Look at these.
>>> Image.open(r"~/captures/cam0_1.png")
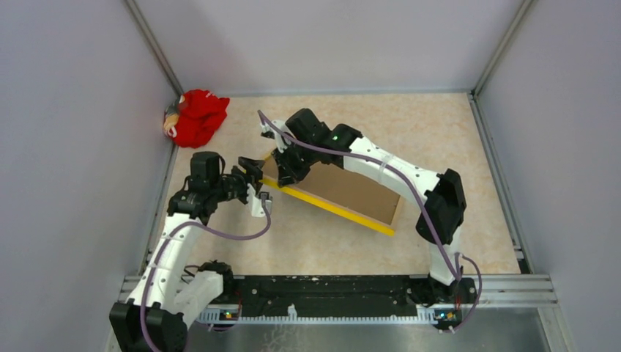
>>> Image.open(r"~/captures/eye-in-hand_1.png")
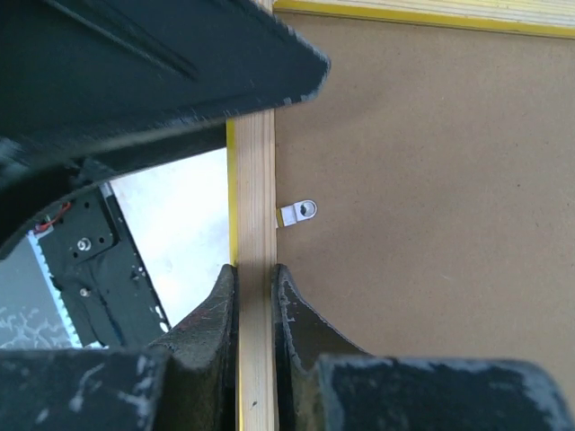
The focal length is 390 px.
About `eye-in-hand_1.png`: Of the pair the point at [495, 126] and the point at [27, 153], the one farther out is the point at [495, 126].
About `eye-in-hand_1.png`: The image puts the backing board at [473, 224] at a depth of 18.3 centimetres.
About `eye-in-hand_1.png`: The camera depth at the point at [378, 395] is 3.1 centimetres.
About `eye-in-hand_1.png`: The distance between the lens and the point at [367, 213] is 17.3 centimetres.
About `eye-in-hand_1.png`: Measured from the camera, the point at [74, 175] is 14.4 centimetres away.
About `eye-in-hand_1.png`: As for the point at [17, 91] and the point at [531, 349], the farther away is the point at [531, 349].
